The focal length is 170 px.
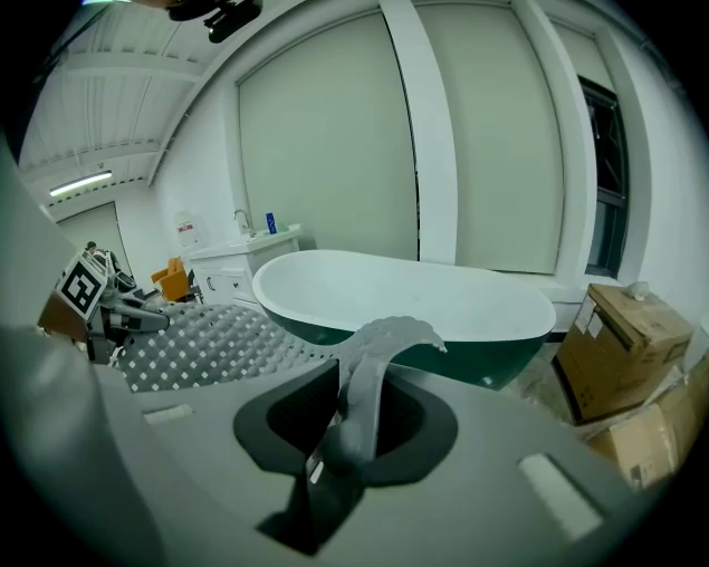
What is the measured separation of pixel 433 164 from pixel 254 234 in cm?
135.0

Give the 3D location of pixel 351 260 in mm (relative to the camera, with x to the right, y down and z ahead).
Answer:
(-20, -138, 1010)

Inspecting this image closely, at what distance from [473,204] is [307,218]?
1.13 meters

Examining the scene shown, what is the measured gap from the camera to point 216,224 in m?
1.45

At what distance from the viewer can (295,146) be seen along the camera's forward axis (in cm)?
101.4

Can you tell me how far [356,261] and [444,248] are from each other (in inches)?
20.09

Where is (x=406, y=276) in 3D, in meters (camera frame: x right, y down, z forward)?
(0.294, -0.040, 0.920)

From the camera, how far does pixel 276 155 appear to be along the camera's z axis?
1.09 meters

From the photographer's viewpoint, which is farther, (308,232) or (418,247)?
(308,232)

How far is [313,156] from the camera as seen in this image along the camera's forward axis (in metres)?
1.01

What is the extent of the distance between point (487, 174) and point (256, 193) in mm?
1744

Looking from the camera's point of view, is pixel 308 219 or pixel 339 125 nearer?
pixel 339 125

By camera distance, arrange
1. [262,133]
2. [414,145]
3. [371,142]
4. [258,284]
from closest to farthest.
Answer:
[258,284]
[414,145]
[371,142]
[262,133]

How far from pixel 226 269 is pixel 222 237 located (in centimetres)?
91.7

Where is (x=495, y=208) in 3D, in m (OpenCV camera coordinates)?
(0.792, -0.422, 0.739)

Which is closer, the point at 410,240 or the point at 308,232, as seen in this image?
the point at 410,240

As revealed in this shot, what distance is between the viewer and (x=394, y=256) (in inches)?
44.16

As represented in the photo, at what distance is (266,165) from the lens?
3.779 ft

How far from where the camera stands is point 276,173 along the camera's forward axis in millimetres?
1155

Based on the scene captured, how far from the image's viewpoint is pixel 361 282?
0.99 metres

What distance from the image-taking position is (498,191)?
0.69 meters

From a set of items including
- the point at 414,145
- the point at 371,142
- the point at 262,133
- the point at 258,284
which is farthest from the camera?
the point at 262,133

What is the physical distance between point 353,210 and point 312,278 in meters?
0.54
